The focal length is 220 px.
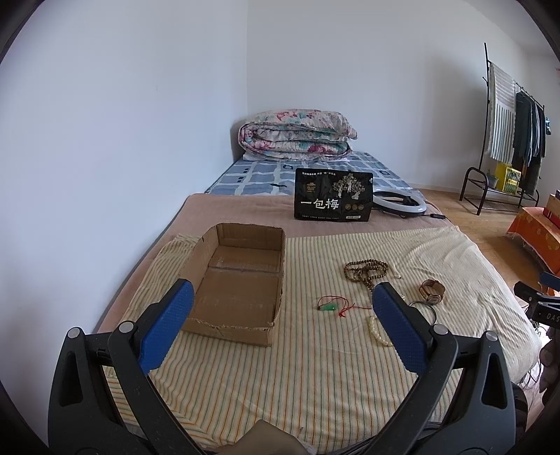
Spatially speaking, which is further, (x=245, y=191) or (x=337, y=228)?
(x=245, y=191)

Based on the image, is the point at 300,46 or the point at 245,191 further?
the point at 300,46

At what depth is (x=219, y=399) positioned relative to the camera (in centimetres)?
20.9

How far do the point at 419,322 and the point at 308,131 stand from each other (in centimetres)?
131.6

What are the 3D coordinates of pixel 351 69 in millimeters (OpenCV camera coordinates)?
(581, -1236, 1375)

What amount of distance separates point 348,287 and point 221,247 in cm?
30.1

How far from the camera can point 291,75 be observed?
1444mm

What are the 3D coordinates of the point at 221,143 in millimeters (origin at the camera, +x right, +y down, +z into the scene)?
(-320, -421, 1091)

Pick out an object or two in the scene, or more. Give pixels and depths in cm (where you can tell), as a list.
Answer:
- cardboard box (238,280): 41.1 cm
- red cord (343,299)
- black snack bag (333,200): 61.3 cm

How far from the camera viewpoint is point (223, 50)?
2.921 feet

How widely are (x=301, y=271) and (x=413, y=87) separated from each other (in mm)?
1960

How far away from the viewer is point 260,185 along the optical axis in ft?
3.002

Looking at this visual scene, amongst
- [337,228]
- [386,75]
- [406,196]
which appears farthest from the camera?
[386,75]

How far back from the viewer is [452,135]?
1.520 meters

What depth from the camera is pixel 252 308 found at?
0.353 meters

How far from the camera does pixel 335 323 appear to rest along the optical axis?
0.326m

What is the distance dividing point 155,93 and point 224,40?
765 millimetres

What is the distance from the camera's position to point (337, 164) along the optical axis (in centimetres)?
127.5
